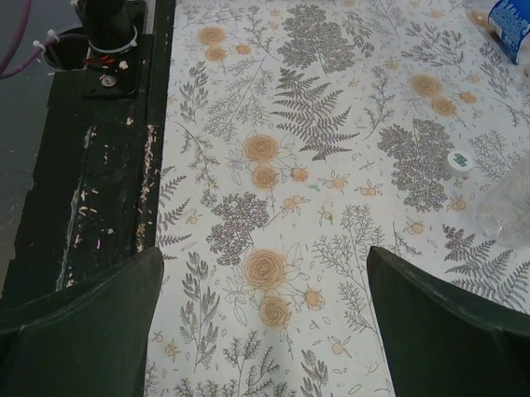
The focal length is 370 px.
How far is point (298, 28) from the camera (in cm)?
53.1
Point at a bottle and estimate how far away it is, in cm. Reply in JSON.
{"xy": [523, 205], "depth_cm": 31.6}
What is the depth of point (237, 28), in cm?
53.1
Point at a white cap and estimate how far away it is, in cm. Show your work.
Pixel: (459, 163)
Edge pixels: (447, 157), (471, 169)
Apparent span = sqrt((471 - 447)**2 + (169 - 157)**2) = 27 px
Physical span ~ 2.9 cm
Depth = focal length * physical span / apparent span = 370 * 2.9 / 27 = 39.7 cm
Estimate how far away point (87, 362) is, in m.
0.088
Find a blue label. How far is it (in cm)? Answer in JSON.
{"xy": [517, 14], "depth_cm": 46.7}
